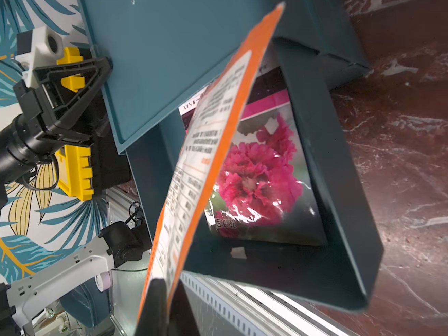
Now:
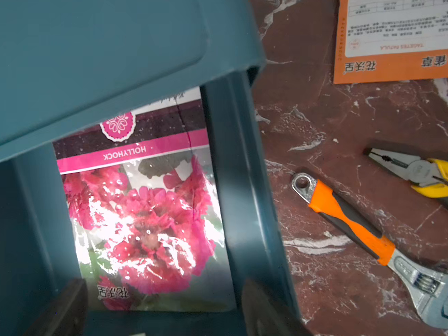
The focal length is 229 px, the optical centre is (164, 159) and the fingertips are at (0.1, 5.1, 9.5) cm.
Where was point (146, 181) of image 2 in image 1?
[243, 138]
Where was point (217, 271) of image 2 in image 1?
[305, 209]
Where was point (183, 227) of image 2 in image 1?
[274, 172]
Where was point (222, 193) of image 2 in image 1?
[305, 141]
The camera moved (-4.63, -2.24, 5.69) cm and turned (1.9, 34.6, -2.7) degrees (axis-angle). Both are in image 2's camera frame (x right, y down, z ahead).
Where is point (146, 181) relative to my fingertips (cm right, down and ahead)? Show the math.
In image 1: (243, 138)
Lens distortion: small
With the camera's turn undone = (243, 138) rotated by (-1.9, -34.6, 2.7) degrees = (101, 147)
Disparity in x = 101 - 146 = -45 px
Pixels from centre = 101 - 164 = -63 px
Depth = (focal length * move right - pixels from centre * move ahead) / disparity = (229 * (-4.63) - (-63) * 5.69) / (-45) = (-1060.27 - (-358.47)) / (-45) = -701.8 / (-45) = 15.6 cm
Right of the camera = (x - centre x) * depth / focal length = (146 - 164) * 15.6 / 229 = -1.2 cm
Down from the camera = (y - centre y) * depth / focal length = (181 - 159) * 15.6 / 229 = 1.5 cm
From the fingertips = (right, down, depth) - fingertips = (-1.2, 1.5, 15.6) - (0.1, 5.1, 9.5) = (-1.3, -3.6, 6.1) cm
Would the fingertips close on that exact spot? no
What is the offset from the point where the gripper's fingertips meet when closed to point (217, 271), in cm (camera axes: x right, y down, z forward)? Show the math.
In image 1: (305, 209)
Lens distortion: small
With the camera's turn undone = (305, 209) rotated by (-1.9, -34.6, 2.7) degrees = (150, 212)
Disparity in x = 150 - 217 = -67 px
Pixels from centre = 150 - 164 = -14 px
Depth = (focal length * move right - pixels from centre * move ahead) / disparity = (229 * (-4.63) - (-14) * 5.69) / (-67) = (-1060.27 - (-79.66)) / (-67) = -980.61 / (-67) = 14.6 cm
Right of the camera ≈ 3.4 cm
Down from the camera ≈ 6.7 cm
From the fingertips = (right, down, depth) - fingertips = (3.4, 6.7, 14.6) - (0.1, 5.1, 9.5) = (3.3, 1.6, 5.1) cm
Would the fingertips close on that exact spot? no
